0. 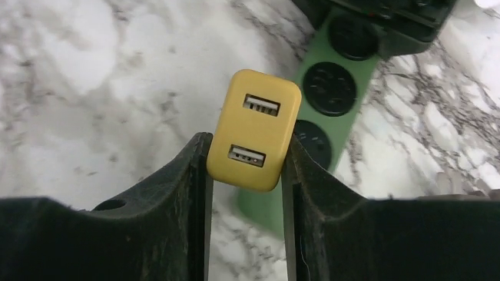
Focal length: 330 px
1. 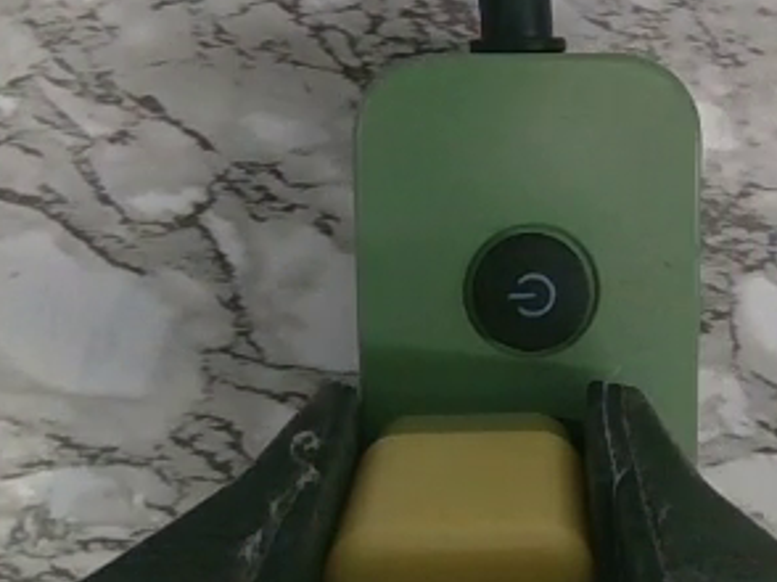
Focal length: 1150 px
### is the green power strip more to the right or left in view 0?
right

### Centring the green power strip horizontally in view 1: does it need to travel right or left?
left

